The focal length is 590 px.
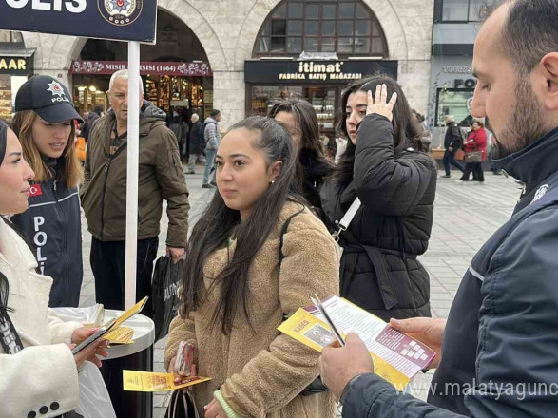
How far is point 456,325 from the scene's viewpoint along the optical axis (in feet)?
4.36

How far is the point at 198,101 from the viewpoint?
23871mm

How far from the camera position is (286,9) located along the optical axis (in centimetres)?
2011

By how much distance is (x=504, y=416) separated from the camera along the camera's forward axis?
1067 mm

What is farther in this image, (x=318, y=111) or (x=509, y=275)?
(x=318, y=111)

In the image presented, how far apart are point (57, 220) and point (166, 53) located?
21.5 metres

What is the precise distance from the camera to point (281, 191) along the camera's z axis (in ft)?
7.48

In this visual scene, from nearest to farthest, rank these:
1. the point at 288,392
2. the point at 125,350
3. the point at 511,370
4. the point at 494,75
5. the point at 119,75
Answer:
1. the point at 511,370
2. the point at 494,75
3. the point at 288,392
4. the point at 125,350
5. the point at 119,75

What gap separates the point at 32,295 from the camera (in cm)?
186

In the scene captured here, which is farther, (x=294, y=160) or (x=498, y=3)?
(x=294, y=160)

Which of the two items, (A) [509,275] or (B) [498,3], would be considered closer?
(A) [509,275]

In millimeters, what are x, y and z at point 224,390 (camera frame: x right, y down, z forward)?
(-190, 636, 2054)

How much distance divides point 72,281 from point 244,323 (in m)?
1.59

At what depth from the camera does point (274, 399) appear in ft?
6.75

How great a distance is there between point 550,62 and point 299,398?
1478mm

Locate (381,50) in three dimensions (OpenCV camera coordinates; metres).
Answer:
(3.44, -5.34, 20.29)

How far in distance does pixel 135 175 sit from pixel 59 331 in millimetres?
1353

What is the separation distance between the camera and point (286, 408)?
7.17ft

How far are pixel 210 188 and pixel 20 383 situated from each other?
12.9m

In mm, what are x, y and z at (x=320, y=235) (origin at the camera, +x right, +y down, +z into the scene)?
(148, 94, 2141)

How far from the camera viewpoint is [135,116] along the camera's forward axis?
3368 mm

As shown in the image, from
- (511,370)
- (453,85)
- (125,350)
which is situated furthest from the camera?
(453,85)

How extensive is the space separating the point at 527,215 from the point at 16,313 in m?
1.45
